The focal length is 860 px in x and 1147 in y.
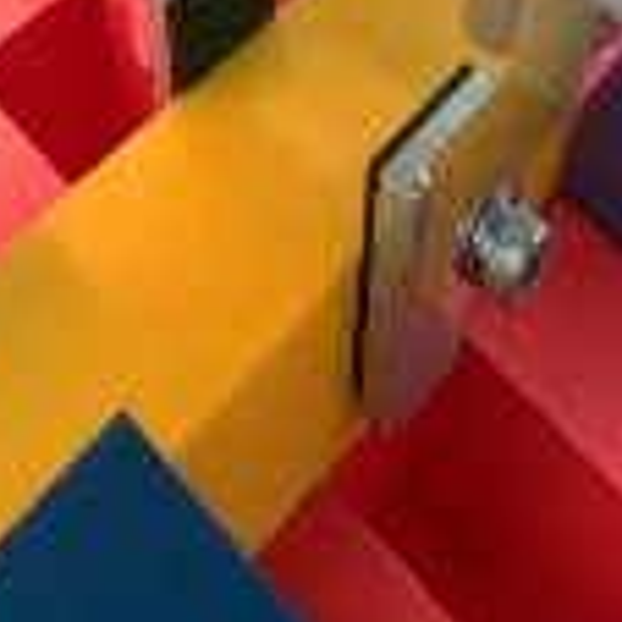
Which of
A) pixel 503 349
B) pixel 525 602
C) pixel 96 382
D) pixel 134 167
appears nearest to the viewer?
pixel 96 382

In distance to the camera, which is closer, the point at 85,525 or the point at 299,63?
the point at 85,525

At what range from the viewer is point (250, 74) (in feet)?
0.46

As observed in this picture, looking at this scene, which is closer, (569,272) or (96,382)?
(96,382)

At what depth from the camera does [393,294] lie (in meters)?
0.12

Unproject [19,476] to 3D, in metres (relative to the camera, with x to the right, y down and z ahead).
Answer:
(-0.035, 0.015, 0.101)

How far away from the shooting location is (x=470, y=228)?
0.11 metres

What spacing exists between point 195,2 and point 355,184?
0.03 metres

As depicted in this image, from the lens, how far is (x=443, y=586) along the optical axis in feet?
0.61

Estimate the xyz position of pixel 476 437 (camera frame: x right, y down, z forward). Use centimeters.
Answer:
(3.2, 1.9, 16.7)

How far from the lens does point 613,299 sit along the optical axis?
0.16 metres

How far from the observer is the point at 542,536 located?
0.16 m

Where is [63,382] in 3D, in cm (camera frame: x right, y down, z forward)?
(-3.2, 0.7, 10.8)

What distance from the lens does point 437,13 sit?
147 mm

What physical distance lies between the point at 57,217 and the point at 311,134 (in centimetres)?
3.8

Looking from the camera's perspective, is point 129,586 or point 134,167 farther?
point 134,167

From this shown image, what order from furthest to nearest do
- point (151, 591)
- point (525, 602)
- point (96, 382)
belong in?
point (525, 602) > point (96, 382) > point (151, 591)

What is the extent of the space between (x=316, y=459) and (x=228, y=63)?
0.05 metres

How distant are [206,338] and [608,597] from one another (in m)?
0.09

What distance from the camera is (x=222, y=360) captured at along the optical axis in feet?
0.36

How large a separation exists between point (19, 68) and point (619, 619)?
15.1 cm

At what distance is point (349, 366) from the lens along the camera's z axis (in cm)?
13.2

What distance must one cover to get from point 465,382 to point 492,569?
0.04 m
